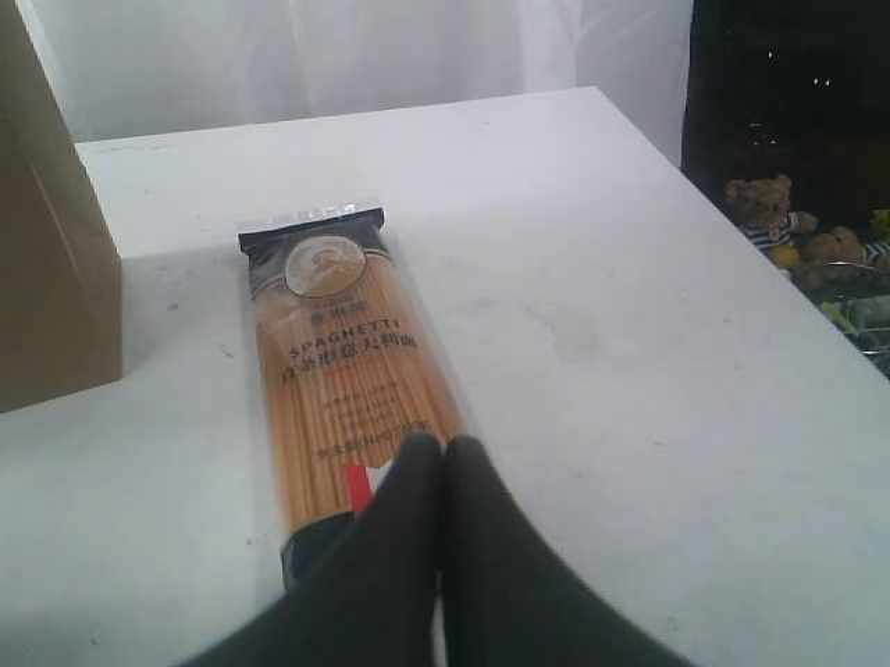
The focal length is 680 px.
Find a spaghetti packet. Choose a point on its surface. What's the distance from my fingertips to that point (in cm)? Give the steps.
Where the fingertips would meet: pixel (440, 486), depth: about 12.0 cm
Spaghetti packet: pixel (353, 381), depth: about 33.4 cm
Forward = object depth - fingertip depth = 33.4 - 12.0 = 21.4 cm
Right of the fingertips: about -4.3 cm
Down from the fingertips: about 0.6 cm
Straight-line distance = sqrt(forward^2 + right^2 + down^2) = sqrt(21.4^2 + (-4.3)^2 + 0.6^2) = 21.8 cm
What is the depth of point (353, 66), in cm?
76.2
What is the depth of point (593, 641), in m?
0.06
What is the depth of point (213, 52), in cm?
72.9
